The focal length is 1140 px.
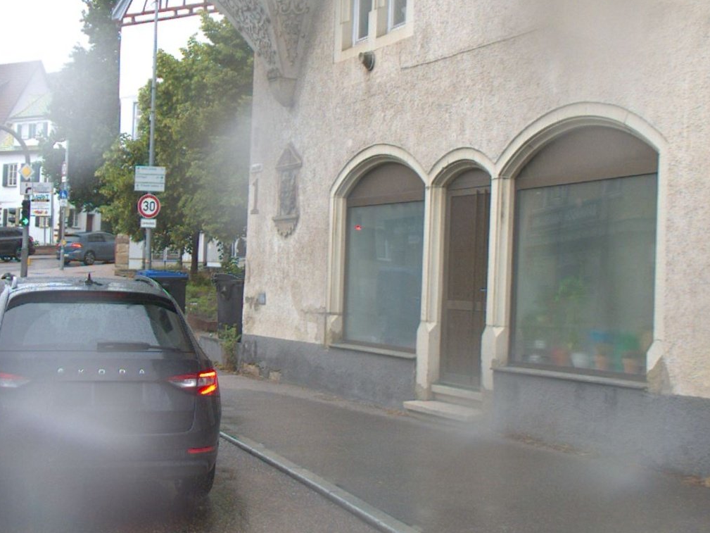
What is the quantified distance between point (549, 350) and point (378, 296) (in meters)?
3.78

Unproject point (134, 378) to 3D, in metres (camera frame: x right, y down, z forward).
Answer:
(-1.29, 0.63, 6.58)

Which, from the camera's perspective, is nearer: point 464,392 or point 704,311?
point 704,311

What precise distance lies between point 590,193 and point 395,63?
3.45m

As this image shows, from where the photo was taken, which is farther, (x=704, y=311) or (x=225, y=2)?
(x=225, y=2)

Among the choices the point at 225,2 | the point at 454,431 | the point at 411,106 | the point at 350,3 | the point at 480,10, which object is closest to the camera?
the point at 454,431

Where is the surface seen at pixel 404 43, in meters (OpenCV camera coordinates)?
(0.56, -2.42, 13.02)

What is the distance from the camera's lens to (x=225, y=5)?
15.7 m

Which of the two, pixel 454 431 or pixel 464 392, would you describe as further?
pixel 464 392

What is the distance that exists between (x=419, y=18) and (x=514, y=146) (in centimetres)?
237

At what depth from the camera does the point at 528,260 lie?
11.3 m

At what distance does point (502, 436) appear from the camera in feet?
35.1

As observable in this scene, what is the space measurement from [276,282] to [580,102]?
6.82m

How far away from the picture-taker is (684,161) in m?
9.06

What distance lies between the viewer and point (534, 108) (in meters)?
10.8

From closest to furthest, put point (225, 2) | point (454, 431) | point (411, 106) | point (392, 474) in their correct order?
1. point (392, 474)
2. point (454, 431)
3. point (411, 106)
4. point (225, 2)

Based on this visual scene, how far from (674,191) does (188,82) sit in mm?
27382

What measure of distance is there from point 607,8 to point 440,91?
2.65 m

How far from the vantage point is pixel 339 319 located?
47.3 ft

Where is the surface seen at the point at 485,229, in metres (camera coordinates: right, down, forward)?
(1.33, -0.36, 11.80)

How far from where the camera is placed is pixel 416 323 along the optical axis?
1328cm

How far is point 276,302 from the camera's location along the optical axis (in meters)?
16.0

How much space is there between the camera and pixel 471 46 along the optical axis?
1184 centimetres
